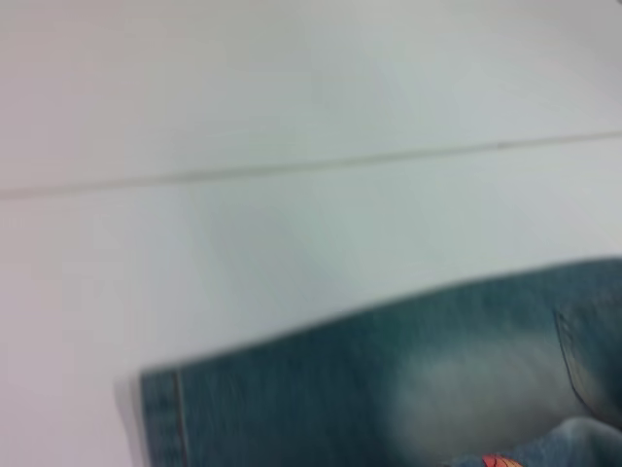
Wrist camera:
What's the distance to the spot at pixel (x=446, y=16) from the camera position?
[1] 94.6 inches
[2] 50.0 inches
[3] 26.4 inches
3
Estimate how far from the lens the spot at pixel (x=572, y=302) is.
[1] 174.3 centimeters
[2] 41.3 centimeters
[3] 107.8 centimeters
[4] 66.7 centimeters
2
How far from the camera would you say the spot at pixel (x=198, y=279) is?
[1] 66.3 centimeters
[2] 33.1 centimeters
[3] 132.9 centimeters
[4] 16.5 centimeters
2
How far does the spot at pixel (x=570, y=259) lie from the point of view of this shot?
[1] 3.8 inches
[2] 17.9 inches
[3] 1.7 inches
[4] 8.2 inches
2
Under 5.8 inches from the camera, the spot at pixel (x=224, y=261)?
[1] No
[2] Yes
1
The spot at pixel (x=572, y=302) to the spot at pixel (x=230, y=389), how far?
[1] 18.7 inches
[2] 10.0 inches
2
